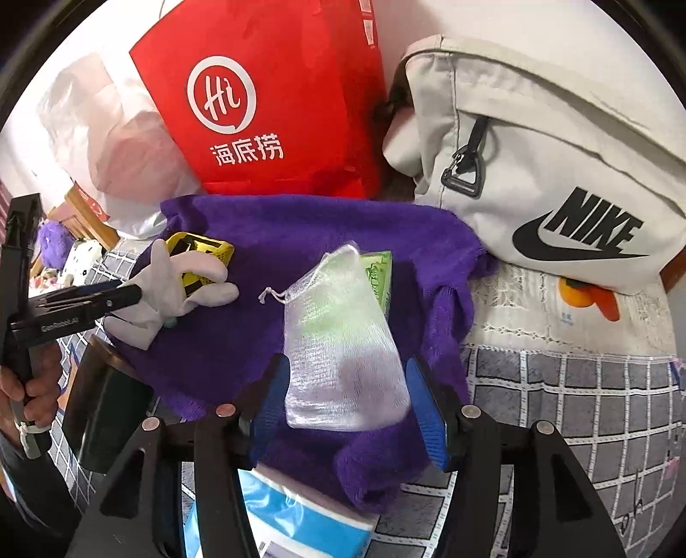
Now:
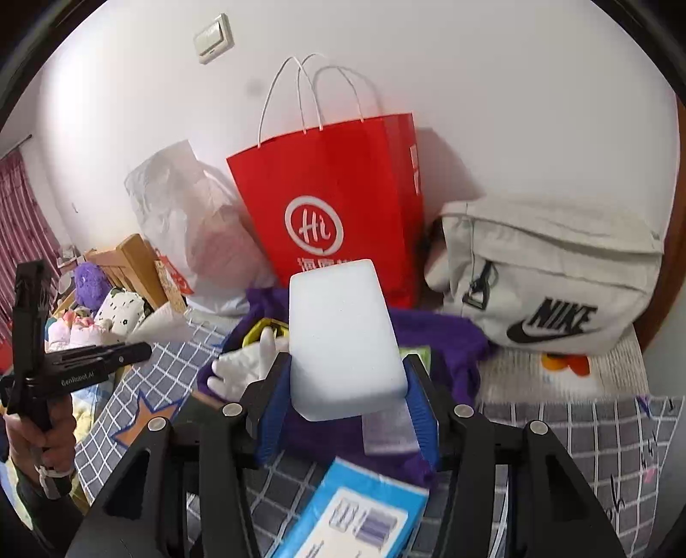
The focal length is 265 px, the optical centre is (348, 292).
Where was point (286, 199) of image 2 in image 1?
[187, 70]
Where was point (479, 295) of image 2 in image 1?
[469, 173]
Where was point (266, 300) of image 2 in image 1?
[181, 210]
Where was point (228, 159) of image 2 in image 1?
[130, 51]
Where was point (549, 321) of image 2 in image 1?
[577, 227]
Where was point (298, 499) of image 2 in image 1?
hidden
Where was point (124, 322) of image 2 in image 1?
[84, 273]
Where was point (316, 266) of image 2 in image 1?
[232, 153]
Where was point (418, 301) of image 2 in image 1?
[378, 194]
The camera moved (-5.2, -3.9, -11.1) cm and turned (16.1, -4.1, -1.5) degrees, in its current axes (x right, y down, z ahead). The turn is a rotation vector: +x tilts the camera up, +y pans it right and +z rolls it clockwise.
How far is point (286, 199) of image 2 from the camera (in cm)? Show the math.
Same point in image 1: (187, 70)
Lens distortion: too large to triangulate
Estimated depth ≈ 31.2 cm
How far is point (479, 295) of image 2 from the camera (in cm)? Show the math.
Same point in image 1: (469, 173)
Lens distortion: too large to triangulate
Estimated depth ≈ 28.6 cm
